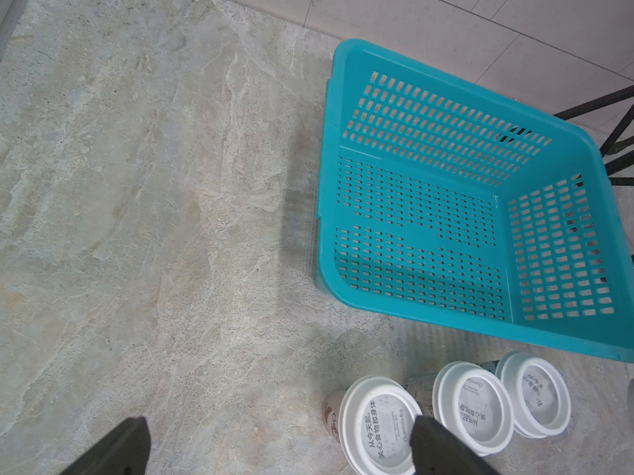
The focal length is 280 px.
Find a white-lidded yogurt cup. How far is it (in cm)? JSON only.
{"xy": [370, 414], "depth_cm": 22.2}
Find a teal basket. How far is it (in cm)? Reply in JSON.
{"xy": [471, 235], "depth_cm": 38.9}
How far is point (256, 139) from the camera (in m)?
0.348
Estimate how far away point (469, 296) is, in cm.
35.9
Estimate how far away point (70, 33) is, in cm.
32.7
